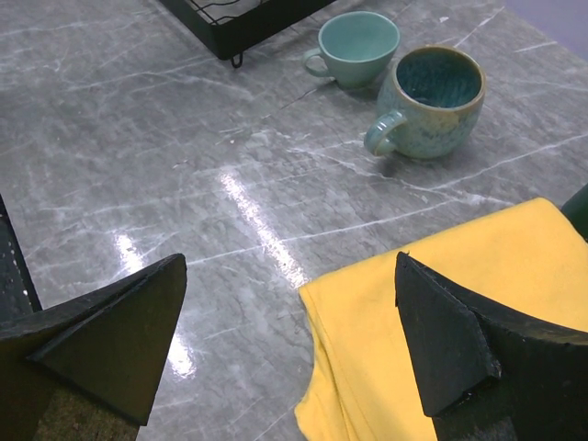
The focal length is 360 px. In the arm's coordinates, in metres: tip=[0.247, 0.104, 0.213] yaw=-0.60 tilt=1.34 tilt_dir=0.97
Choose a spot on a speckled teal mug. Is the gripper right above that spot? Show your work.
Speckled teal mug: pixel (434, 91)
Where the gripper would land: (301, 338)
Error right in the image ~ 0.155 m
Error up in the image ~ 0.272 m
Image right, in the arm's axes = (cos(yaw), sin(yaw)) = (cos(-0.60), sin(-0.60)) = (0.825, -0.565)
Image up, in the arm's axes = (-sin(yaw), cos(yaw)) = (0.565, 0.825)
Move = error right * image right + error up * image up = 0.155 * (0.825, -0.565) + 0.272 * (0.565, 0.825) = (0.282, 0.137) m
New position = tip + move = (0.247, 0.104) + (0.282, 0.137) = (0.529, 0.241) m
Distance to move = sqrt(0.282**2 + 0.137**2) = 0.314 m
Lined up (within 0.02 m)? 0.314 >= 0.02, so no
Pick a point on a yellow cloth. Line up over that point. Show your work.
Yellow cloth: pixel (521, 256)
Where the gripper would land: (301, 338)
Error right in the image ~ 0.199 m
Error up in the image ~ 0.065 m
Image right, in the arm's axes = (cos(yaw), sin(yaw)) = (cos(-0.60), sin(-0.60)) = (0.825, -0.565)
Image up, in the arm's axes = (-sin(yaw), cos(yaw)) = (0.565, 0.825)
Move = error right * image right + error up * image up = 0.199 * (0.825, -0.565) + 0.065 * (0.565, 0.825) = (0.201, -0.059) m
New position = tip + move = (0.247, 0.104) + (0.201, -0.059) = (0.448, 0.045) m
Distance to move = sqrt(0.201**2 + (-0.059)**2) = 0.209 m
Lined up before moving (within 0.02 m)? 0.209 >= 0.02, so no
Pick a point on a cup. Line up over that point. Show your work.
Cup: pixel (358, 41)
Where the gripper would land: (301, 338)
Error right in the image ~ 0.072 m
Error up in the image ~ 0.352 m
Image right, in the arm's axes = (cos(yaw), sin(yaw)) = (cos(-0.60), sin(-0.60)) = (0.825, -0.565)
Image up, in the arm's axes = (-sin(yaw), cos(yaw)) = (0.565, 0.825)
Move = error right * image right + error up * image up = 0.072 * (0.825, -0.565) + 0.352 * (0.565, 0.825) = (0.258, 0.250) m
New position = tip + move = (0.247, 0.104) + (0.258, 0.250) = (0.505, 0.354) m
Distance to move = sqrt(0.258**2 + 0.250**2) = 0.359 m
Lined up before moving (within 0.02 m)? 0.359 >= 0.02, so no
